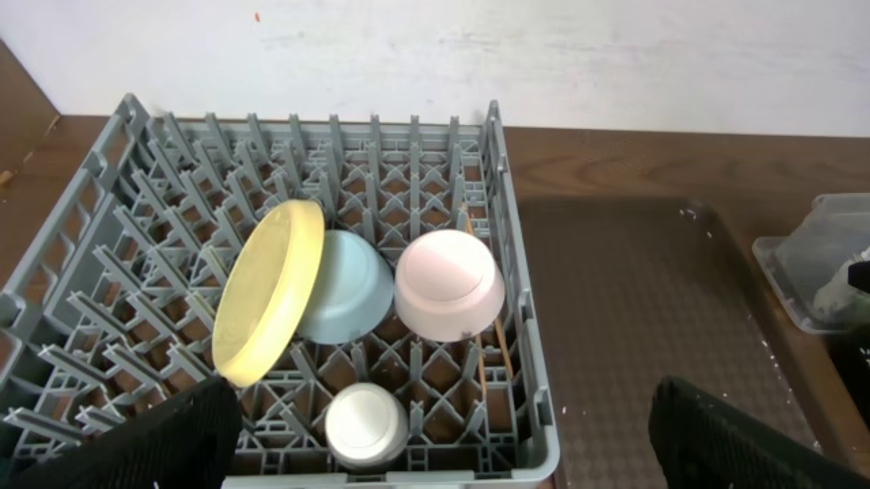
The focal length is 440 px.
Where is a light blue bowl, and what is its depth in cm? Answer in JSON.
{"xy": [348, 306], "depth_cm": 41.4}
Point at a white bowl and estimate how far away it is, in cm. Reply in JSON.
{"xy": [449, 276], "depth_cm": 43.0}
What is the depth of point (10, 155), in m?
0.613
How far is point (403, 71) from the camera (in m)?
0.638
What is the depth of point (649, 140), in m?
0.712
